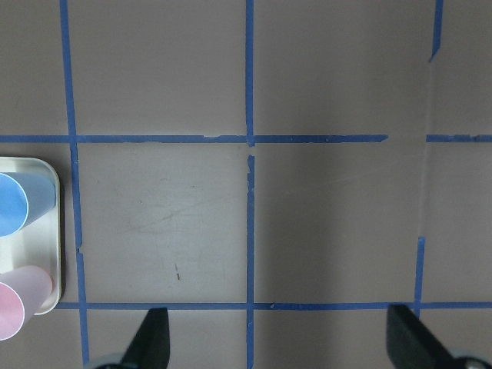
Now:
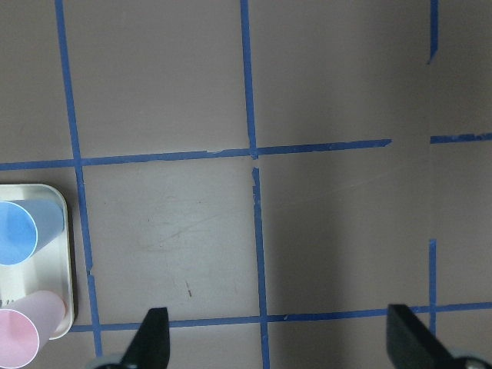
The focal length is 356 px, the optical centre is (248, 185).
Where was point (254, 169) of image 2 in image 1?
[250, 157]
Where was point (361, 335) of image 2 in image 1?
[346, 327]
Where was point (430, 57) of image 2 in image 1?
[431, 55]
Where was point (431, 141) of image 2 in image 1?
[427, 140]
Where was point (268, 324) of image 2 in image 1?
[255, 311]
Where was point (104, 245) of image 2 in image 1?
[95, 224]
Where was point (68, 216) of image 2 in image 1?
[60, 192]
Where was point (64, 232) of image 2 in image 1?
[55, 208]
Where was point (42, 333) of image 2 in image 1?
[28, 308]
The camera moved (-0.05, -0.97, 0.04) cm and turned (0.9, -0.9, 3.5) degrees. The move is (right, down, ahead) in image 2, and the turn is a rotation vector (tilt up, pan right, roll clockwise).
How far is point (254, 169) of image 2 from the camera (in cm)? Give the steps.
Same point in image 1: (250, 157)
Lens distortion: small
Corrected for the turn = (250, 157) rotated by (-0.9, 0.9, -3.5) degrees = (254, 162)
Disparity in y = 162 − 169 = -7 px, too small to triangulate
Depth ≈ 48.4 cm
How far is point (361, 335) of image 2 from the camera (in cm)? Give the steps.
Same point in image 1: (346, 327)
Lens distortion: small
Corrected for the turn = (346, 327) rotated by (-0.9, 0.9, -3.5) degrees = (361, 328)
Disparity in y = 328 − 335 = -7 px, too small to triangulate
Depth ≈ 51.1 cm
